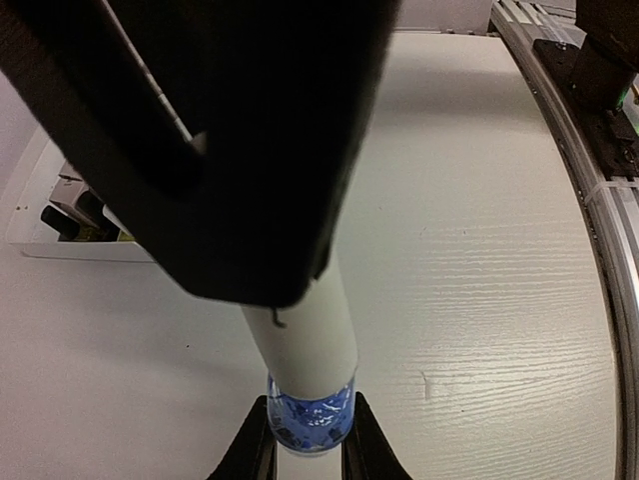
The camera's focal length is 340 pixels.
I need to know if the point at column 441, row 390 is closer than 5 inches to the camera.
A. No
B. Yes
A
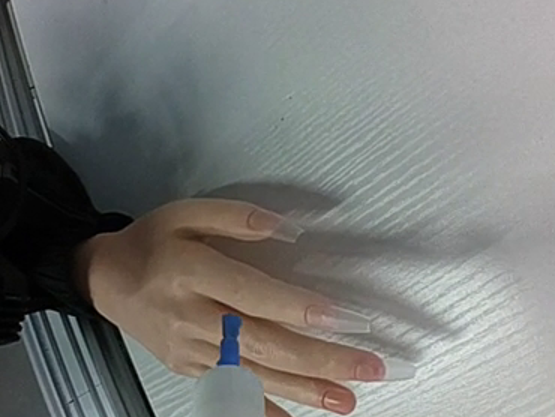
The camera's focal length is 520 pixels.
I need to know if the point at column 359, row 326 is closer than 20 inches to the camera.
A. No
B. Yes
B
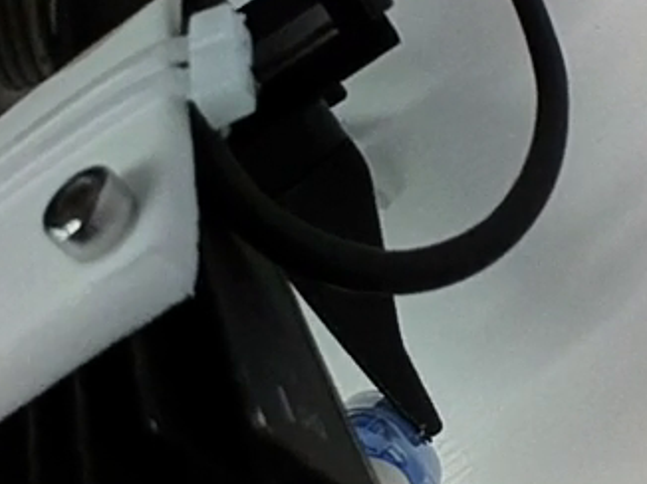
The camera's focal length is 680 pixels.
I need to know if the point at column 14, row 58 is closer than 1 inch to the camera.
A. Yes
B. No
B
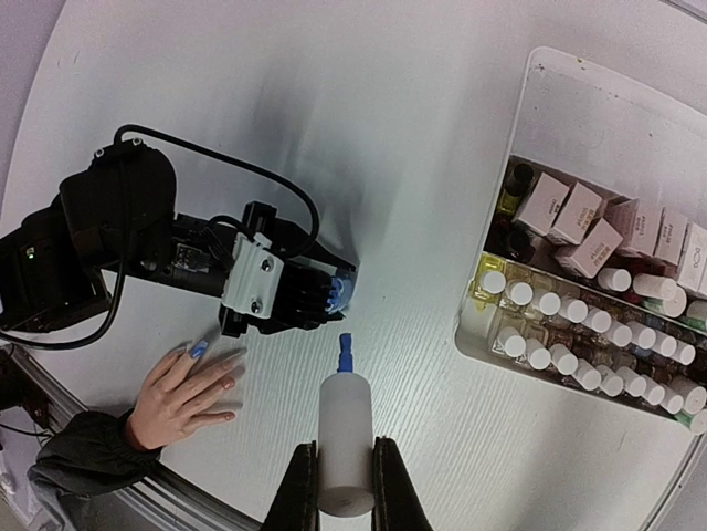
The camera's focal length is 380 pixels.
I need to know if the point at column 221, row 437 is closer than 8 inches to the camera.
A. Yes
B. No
B
